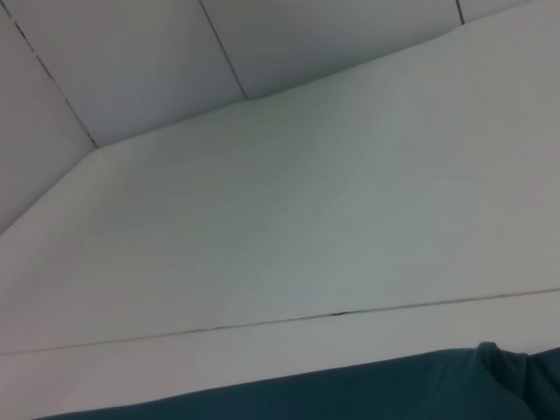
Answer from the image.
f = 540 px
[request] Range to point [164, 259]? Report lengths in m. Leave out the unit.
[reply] 0.603
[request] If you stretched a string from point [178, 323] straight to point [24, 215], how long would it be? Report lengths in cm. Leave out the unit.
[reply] 63.0
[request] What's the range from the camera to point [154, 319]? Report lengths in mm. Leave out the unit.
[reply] 509
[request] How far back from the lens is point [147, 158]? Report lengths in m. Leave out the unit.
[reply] 0.958
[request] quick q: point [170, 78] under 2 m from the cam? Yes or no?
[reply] yes
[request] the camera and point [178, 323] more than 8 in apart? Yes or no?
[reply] yes
